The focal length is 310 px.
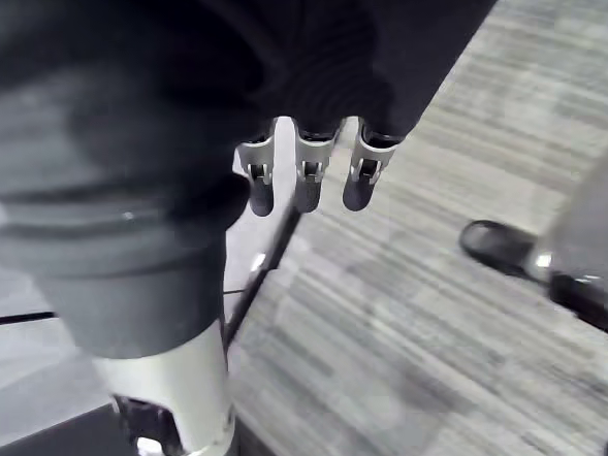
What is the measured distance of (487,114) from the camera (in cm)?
53.8

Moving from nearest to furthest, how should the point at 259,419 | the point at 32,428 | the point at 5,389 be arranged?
the point at 5,389 → the point at 32,428 → the point at 259,419

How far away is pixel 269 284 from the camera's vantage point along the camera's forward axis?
0.716 metres

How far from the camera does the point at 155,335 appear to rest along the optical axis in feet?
0.195

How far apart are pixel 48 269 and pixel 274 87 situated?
5.1 centimetres

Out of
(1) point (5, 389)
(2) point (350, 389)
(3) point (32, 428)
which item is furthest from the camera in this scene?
(2) point (350, 389)

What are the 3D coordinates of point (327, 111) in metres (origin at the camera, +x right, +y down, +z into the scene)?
(0.006, -0.030, 0.082)

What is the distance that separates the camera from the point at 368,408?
59.7 cm

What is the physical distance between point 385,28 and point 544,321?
0.584 m

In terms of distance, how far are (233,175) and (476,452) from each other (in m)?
0.667

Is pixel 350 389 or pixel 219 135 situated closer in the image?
pixel 219 135

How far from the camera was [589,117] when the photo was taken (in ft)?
1.565

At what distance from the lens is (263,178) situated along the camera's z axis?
144 mm

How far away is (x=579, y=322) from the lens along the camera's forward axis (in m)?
0.467

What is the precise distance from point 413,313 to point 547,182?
0.297 meters

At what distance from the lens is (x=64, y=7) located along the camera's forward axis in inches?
1.35

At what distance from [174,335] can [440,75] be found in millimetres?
86

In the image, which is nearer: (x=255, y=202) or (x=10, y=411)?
(x=255, y=202)

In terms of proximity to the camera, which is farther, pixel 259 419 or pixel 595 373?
pixel 259 419

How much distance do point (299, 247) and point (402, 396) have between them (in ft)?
1.153

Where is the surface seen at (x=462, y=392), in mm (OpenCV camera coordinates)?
(271, 282, 528)

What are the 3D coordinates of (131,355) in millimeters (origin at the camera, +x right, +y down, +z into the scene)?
(-33, 25, 59)

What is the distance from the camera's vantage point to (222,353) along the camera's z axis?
0.249 feet
